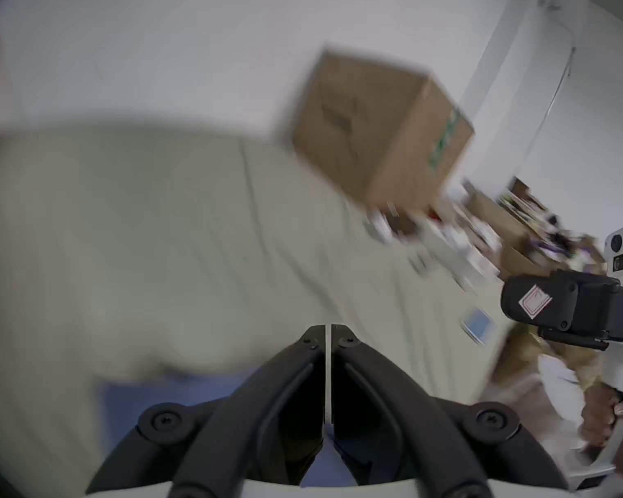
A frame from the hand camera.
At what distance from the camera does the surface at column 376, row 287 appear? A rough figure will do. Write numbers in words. Four hundred seventy-seven millimetres.
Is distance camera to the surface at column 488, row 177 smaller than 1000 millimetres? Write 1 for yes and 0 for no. 0
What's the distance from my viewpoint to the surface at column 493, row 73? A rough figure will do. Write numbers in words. One thousand two hundred twenty-nine millimetres.
